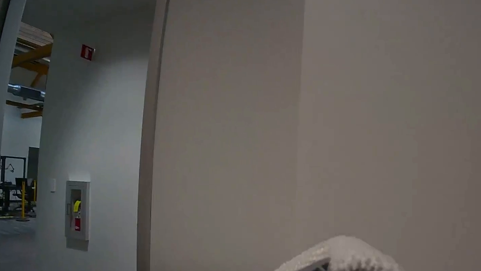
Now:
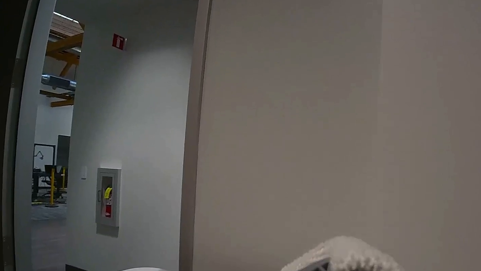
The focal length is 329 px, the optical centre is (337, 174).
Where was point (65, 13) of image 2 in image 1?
[35, 24]
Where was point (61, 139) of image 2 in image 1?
[32, 151]
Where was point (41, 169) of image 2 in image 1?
[12, 182]
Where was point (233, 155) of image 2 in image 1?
[187, 165]
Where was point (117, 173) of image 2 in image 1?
[86, 186]
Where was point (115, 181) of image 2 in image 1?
[83, 194]
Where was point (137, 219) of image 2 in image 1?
[107, 232]
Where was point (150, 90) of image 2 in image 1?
[118, 100]
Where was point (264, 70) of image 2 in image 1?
[217, 80]
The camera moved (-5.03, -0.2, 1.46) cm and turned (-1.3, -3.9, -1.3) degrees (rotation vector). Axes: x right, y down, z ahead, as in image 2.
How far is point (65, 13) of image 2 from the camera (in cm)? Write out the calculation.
In image 1: (35, 24)
Lens distortion: too large to triangulate
Depth ≈ 282.9 cm
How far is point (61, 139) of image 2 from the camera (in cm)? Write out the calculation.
In image 1: (32, 151)
Lens distortion: too large to triangulate
Depth ≈ 368.3 cm
